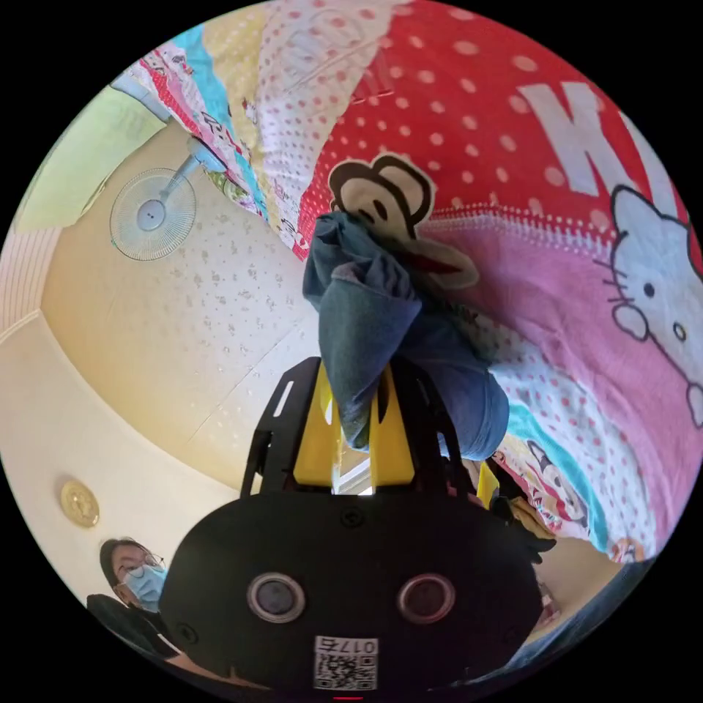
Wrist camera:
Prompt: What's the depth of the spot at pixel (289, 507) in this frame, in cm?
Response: 4.6cm

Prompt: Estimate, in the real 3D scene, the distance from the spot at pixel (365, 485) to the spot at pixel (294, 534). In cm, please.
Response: 191.6cm

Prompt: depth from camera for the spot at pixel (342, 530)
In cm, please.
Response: 4.1cm

